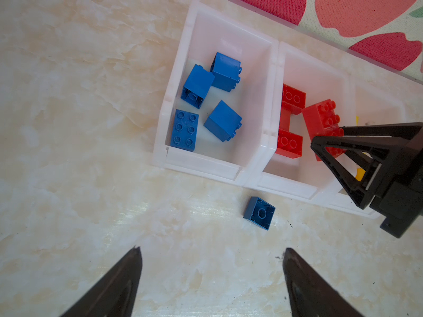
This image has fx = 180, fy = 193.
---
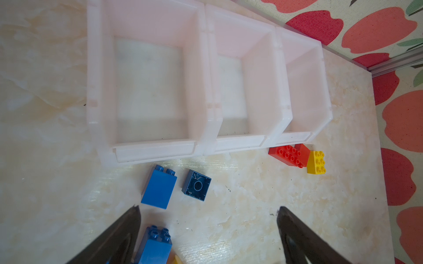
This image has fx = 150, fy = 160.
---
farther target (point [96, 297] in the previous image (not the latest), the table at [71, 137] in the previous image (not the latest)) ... the table at [71, 137] in the previous image (not the latest)
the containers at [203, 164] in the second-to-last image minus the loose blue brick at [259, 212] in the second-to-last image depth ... -4.2 cm
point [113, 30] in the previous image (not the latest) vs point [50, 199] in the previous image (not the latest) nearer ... point [50, 199] in the previous image (not the latest)
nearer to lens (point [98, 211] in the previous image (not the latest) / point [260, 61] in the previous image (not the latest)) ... point [98, 211] in the previous image (not the latest)
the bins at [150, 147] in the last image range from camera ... 17.1 cm
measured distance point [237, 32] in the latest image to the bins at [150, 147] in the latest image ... 19.4 cm
